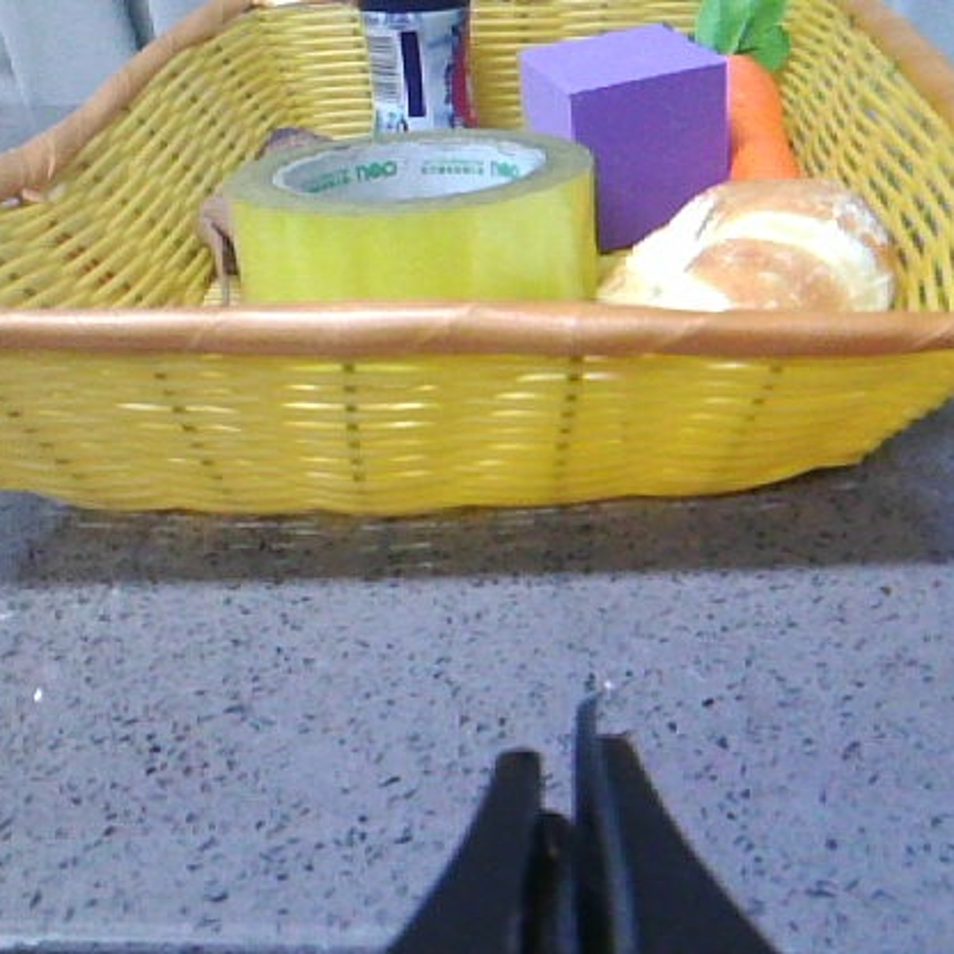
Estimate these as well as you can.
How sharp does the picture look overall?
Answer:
Slightly soft and grainy
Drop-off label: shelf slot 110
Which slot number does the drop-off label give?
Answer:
Slot 110
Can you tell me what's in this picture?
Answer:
A yellow woven basket on a grey counter holds a roll of tape, a purple cube, a bread roll, a carrot and a few other things, with dark gripper fingers in the foreground.
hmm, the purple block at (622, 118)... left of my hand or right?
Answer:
right
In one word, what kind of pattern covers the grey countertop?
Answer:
Speckled
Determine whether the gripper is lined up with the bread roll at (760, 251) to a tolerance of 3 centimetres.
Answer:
nope
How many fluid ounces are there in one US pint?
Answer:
There are 16 US fluid ounces in one US pint.
